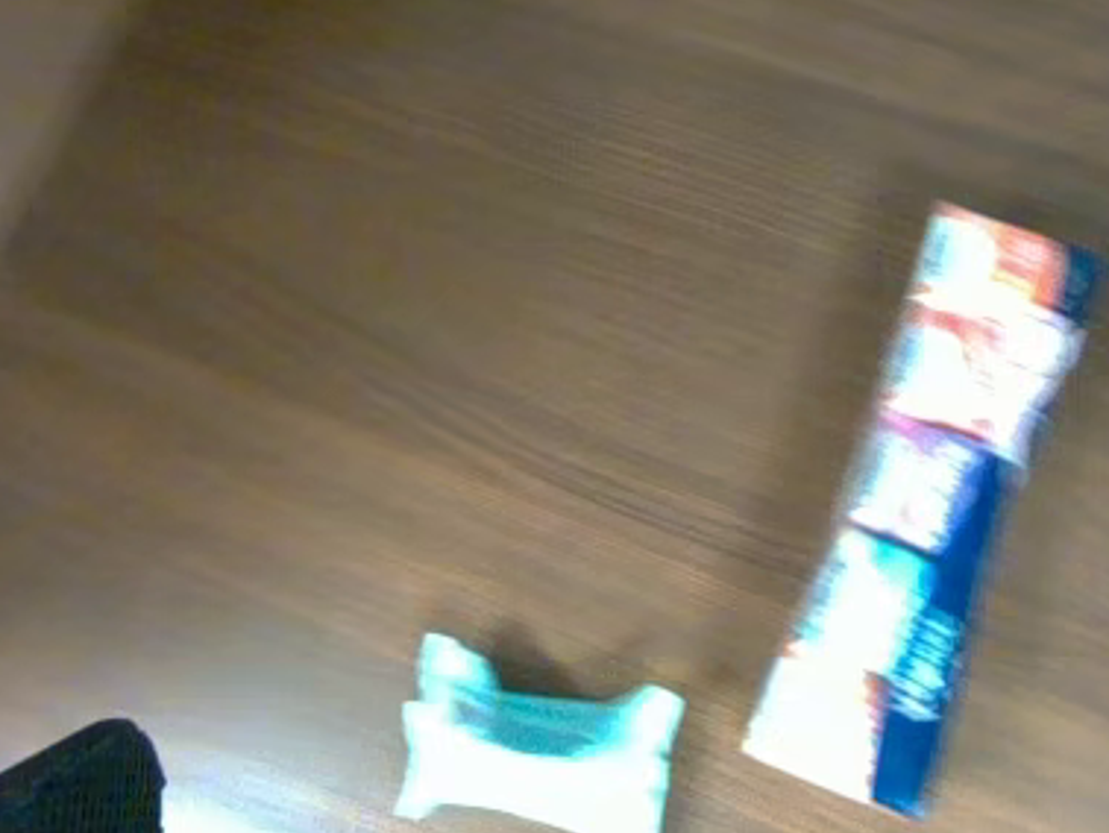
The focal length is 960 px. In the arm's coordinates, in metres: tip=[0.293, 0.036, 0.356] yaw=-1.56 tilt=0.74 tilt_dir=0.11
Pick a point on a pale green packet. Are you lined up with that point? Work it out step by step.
Pale green packet: pixel (555, 761)
Going straight down, the gripper lands at: (757, 727)
Offset right in the image ~ -0.086 m
Offset up in the image ~ -0.015 m
Image right, in the arm's axes = (cos(yaw), sin(yaw)) = (cos(-1.56), sin(-1.56)) = (0.011, -1.000)
Image up, in the arm's axes = (-sin(yaw), cos(yaw)) = (1.000, 0.011)
Move = offset right * image right + offset up * image up = -0.086 * (0.011, -1.000) + (-0.015) * (1.000, 0.011) = (-0.016, 0.086) m
New position = tip + move = (0.293, 0.036) + (-0.016, 0.086) = (0.277, 0.122) m
Length of the move = sqrt((-0.016)**2 + 0.086**2) = 0.087 m
Lined up (within 0.02 m)? 0.087 >= 0.02, so no
